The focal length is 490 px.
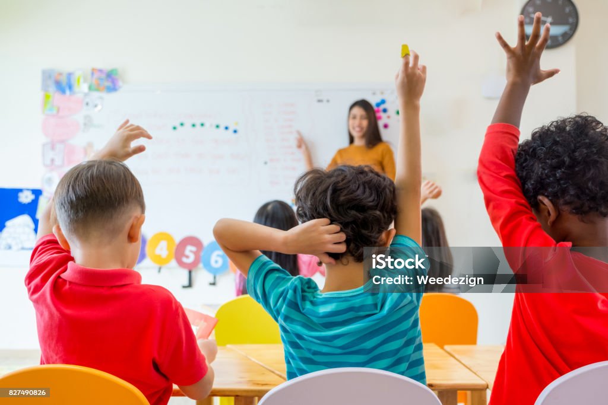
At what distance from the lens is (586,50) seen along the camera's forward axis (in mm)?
3104

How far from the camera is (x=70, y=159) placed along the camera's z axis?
3.20m

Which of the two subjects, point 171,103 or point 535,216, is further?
point 171,103

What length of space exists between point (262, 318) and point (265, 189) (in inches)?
53.8

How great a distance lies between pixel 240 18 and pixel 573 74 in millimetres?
2116

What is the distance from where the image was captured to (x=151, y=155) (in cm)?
319

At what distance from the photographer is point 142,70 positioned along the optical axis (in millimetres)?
3219

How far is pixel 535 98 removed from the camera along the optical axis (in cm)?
306

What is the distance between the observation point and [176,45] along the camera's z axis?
3.21 meters

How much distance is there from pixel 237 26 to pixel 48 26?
4.13 ft

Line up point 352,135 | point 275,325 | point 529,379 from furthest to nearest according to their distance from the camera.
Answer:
point 352,135, point 275,325, point 529,379

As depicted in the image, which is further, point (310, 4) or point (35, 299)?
point (310, 4)

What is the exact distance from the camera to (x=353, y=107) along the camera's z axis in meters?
3.12

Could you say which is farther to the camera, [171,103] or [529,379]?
[171,103]

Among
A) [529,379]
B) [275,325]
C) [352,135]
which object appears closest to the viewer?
[529,379]

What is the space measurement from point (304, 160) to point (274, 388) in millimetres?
2427

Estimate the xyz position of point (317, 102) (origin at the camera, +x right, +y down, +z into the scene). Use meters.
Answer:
(0.09, -0.64, 3.15)

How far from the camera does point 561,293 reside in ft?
3.01

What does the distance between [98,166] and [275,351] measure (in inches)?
31.9

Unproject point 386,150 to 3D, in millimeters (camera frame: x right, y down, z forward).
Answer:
(522, -329, 3102)

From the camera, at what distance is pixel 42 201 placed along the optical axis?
10.5ft

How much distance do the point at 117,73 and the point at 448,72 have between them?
7.02 feet

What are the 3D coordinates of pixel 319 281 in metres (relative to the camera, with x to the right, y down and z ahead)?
(0.10, 0.52, 3.20)
